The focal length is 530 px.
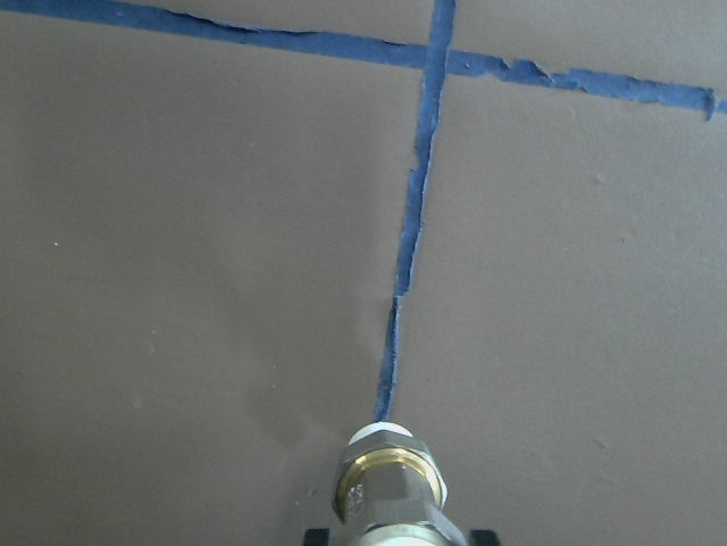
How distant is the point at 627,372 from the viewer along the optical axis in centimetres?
25.3

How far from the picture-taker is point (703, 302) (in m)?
0.249

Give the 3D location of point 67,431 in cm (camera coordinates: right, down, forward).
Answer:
(-13.9, 7.3, 24.7)

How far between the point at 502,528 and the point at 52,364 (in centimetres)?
22.9

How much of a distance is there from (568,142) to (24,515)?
1.013ft

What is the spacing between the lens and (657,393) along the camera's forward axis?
0.255m

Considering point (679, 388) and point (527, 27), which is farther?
point (679, 388)

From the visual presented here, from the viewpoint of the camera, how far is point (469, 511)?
26.0 cm

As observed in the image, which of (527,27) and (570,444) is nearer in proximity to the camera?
(527,27)

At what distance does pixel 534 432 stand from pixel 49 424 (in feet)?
0.753

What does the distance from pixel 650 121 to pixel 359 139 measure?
5.15 inches

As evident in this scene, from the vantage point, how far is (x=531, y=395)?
0.253 meters

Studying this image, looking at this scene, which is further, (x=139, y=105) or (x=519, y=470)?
(x=519, y=470)

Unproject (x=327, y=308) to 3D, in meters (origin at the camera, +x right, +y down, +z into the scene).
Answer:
(-0.017, 0.015, 0.243)

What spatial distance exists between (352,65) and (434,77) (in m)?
0.036

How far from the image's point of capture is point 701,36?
0.232 metres

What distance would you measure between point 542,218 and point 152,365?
0.191 metres

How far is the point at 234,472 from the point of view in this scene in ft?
0.829

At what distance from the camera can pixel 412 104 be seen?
0.760ft

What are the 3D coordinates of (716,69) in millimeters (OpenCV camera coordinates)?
(157, -92, 234)

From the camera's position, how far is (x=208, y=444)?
0.250m
